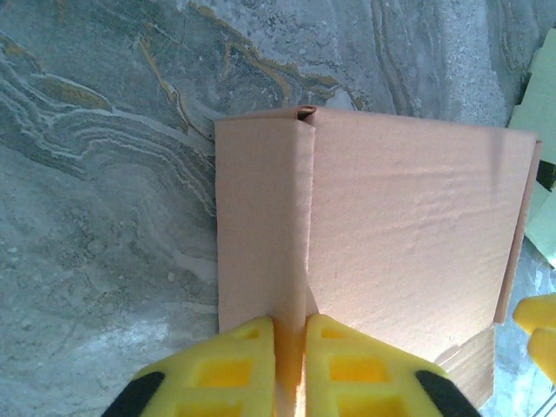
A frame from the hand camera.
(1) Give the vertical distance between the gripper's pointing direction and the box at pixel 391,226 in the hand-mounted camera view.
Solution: 0.021 m up.
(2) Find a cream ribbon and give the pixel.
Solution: Not in the image.
